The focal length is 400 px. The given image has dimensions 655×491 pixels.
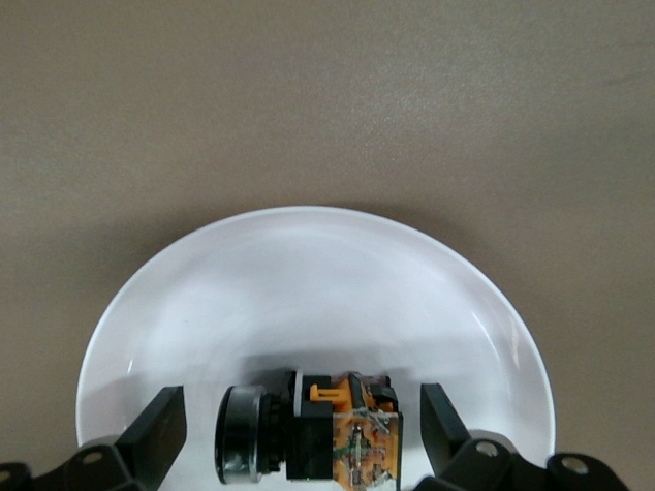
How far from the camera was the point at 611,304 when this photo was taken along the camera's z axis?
0.525 feet

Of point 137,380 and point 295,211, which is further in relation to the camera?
point 137,380

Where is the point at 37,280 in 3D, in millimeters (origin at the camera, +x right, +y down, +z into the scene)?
(-124, 15, 169)

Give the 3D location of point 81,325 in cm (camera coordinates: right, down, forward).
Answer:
(-10.7, 3.4, 17.2)

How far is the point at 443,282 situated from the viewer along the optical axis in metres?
0.15

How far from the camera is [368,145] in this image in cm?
15.4

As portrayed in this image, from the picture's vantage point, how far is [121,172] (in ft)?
0.52

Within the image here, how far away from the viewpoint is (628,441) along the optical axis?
170 mm

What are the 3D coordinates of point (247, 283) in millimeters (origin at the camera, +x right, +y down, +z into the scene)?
(-32, 15, 159)

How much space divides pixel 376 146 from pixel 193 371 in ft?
0.39

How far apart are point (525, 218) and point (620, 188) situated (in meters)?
0.04

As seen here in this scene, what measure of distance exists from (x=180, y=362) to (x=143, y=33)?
130 mm

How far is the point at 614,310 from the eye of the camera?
0.16 meters

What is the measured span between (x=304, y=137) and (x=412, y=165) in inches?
1.70

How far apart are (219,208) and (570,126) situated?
0.14 metres

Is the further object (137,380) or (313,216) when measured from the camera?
(137,380)

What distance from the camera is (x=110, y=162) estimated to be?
0.522ft

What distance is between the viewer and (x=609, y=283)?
0.16 metres

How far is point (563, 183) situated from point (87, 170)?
0.616ft

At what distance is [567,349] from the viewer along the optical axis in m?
0.16
